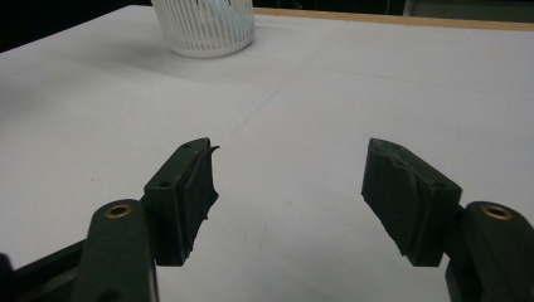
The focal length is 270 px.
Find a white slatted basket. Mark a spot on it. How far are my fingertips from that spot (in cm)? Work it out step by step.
Where the fingertips would meet: at (288, 166), depth: about 11.2 cm
White slatted basket: at (204, 25), depth: about 31.1 cm
Forward = object depth - fingertip depth = 31.1 - 11.2 = 19.9 cm
Right of the fingertips: about -8.0 cm
Down from the fingertips: about -14.9 cm
Total distance = sqrt(forward^2 + right^2 + down^2) = sqrt(19.9^2 + (-8.0)^2 + (-14.9)^2) = 26.1 cm
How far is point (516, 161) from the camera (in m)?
0.177
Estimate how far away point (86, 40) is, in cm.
45.9
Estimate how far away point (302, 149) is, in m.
0.207
